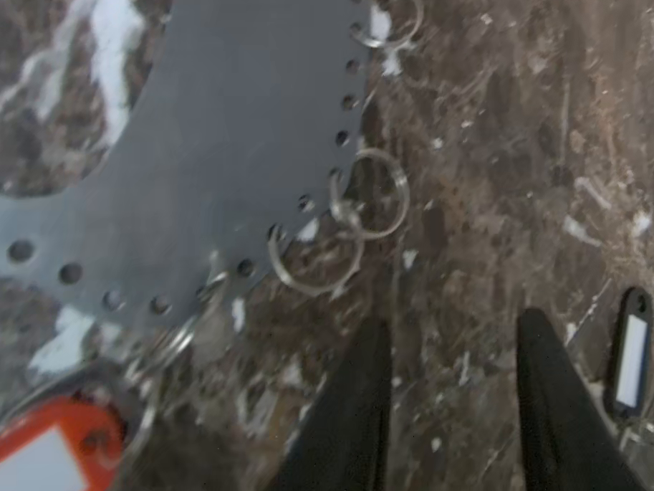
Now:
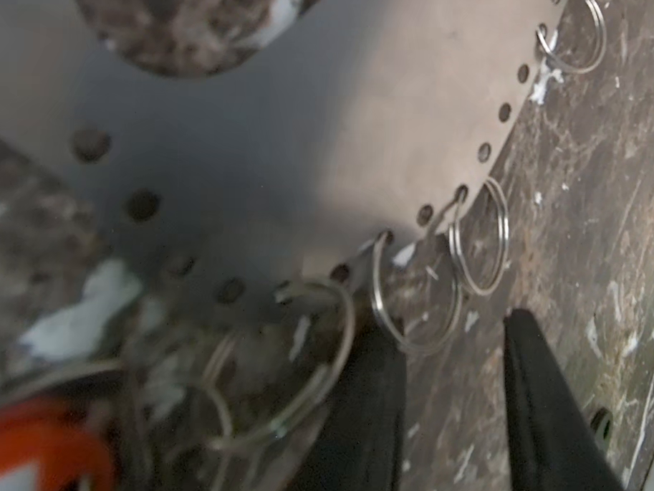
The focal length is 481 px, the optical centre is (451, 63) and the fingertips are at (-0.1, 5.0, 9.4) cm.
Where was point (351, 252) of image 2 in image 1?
[249, 250]
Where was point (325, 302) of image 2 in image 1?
[248, 286]
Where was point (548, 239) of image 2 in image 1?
[468, 170]
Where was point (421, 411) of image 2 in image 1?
[390, 338]
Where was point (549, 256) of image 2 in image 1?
[478, 183]
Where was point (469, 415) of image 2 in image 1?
[449, 330]
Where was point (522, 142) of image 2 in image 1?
[393, 109]
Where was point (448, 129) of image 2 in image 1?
[296, 135]
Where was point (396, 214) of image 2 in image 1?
[277, 211]
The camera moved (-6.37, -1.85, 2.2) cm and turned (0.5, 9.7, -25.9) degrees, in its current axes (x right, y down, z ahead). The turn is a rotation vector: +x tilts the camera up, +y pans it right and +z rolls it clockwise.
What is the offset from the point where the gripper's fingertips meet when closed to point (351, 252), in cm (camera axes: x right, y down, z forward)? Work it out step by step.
In image 1: (249, 250)
Lens distortion: small
Corrected for the turn = (249, 250) rotated by (-0.5, -9.7, 25.9) degrees = (74, 137)
Disparity in x = 74 - 351 = -277 px
Pixels from centre = 74 - 451 = -377 px
Depth = (focal length × move right - pixels from centre × move ahead) / disparity = (481 × (-6.37) - (-377) × 2.2) / (-277) = (-3063.97 - (-829.4)) / (-277) = -2234.57 / (-277) = 8.1 cm
Right of the camera ≈ -1.7 cm
Down from the camera ≈ 3.0 cm
From the fingertips = (right, down, depth) - fingertips = (-1.7, 3.0, 8.1) - (-0.1, 5.0, 9.4) = (-1.6, -2.0, -1.3) cm
Between the fingers? no
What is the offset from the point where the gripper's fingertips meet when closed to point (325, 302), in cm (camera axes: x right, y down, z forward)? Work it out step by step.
In image 1: (248, 286)
Lens distortion: small
Corrected for the turn = (248, 286) rotated by (-0.5, -9.7, 25.9) degrees = (54, 173)
Disparity in x = 54 - 325 = -271 px
Pixels from centre = 54 - 451 = -397 px
Depth = (focal length × move right - pixels from centre × move ahead) / disparity = (481 × (-6.37) - (-397) × 2.2) / (-271) = (-3063.97 - (-873.4)) / (-271) = -2190.57 / (-271) = 8.1 cm
Right of the camera ≈ -2.1 cm
Down from the camera ≈ 3.8 cm
From the fingertips = (right, down, depth) - fingertips = (-2.1, 3.8, 8.1) - (-0.1, 5.0, 9.4) = (-2.0, -1.2, -1.3) cm
Between the fingers? maybe
